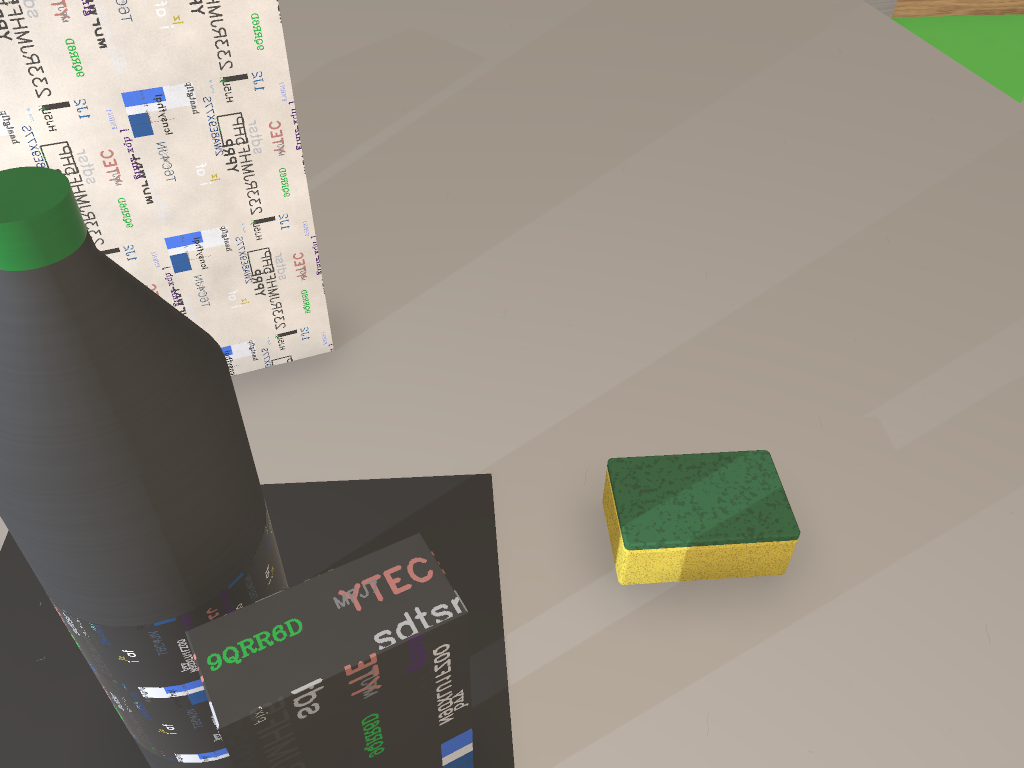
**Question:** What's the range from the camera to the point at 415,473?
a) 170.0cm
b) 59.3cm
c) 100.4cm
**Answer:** b)

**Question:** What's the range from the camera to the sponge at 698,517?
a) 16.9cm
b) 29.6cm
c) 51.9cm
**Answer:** c)

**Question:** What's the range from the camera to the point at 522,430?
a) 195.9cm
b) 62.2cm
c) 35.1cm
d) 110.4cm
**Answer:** b)

